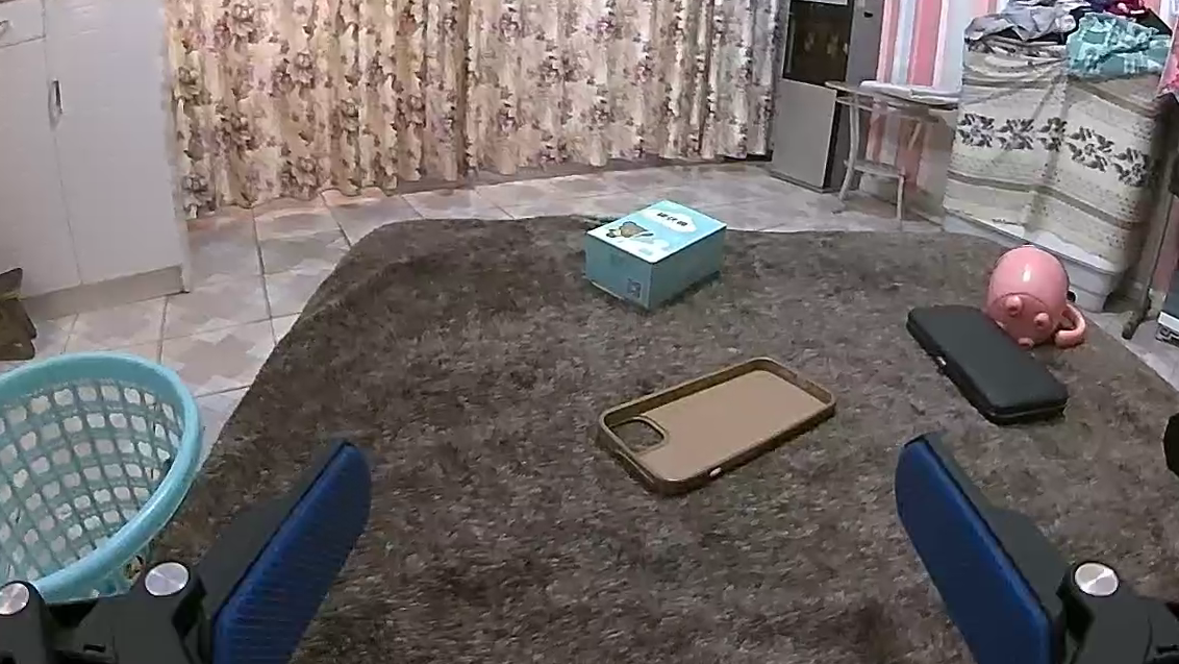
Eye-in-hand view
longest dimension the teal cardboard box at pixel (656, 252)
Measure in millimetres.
126

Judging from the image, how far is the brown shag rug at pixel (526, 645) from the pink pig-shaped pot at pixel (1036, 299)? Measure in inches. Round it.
19

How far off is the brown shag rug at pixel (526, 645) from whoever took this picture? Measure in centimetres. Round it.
23

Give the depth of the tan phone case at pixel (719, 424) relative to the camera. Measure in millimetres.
383

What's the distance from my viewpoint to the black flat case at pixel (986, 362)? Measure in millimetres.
436

